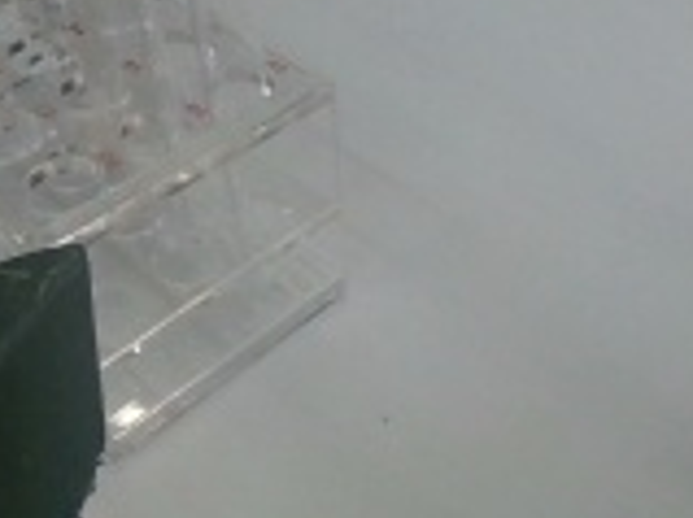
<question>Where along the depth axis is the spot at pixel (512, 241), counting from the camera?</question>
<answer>It's about 0.283 meters away.</answer>
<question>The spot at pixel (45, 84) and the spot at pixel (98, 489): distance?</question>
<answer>My estimate is 0.098 meters.</answer>
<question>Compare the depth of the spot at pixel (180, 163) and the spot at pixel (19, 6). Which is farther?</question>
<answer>The spot at pixel (19, 6).</answer>
